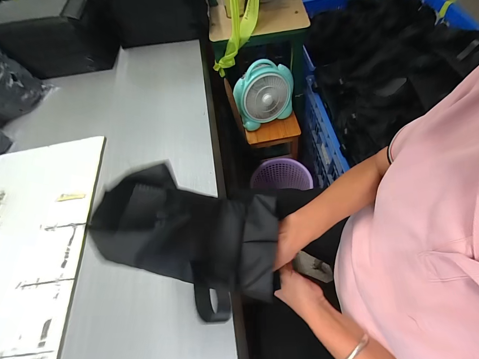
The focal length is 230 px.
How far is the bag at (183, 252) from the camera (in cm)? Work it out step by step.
Opposite edges: (89, 223), (277, 284)
Real span ≈ 26.9 cm
Span in the image = √((277 − 89)² + (284 − 223)²) = 198 px
Distance = focal length × real span ÷ span in the image = 230 × 26.9 ÷ 198 = 31.2 cm
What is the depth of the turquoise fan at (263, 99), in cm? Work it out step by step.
Opposite edges: (257, 59), (257, 129)
Real span ≈ 26.6 cm
Span in the image = 129 − 59 = 70 px
Distance = focal length × real span ÷ span in the image = 230 × 26.6 ÷ 70 = 87.4 cm
